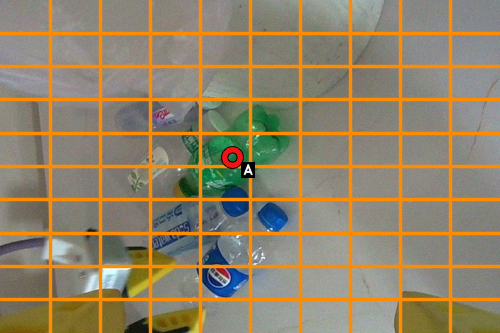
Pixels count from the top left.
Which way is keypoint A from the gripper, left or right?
left
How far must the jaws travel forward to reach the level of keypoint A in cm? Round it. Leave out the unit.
26
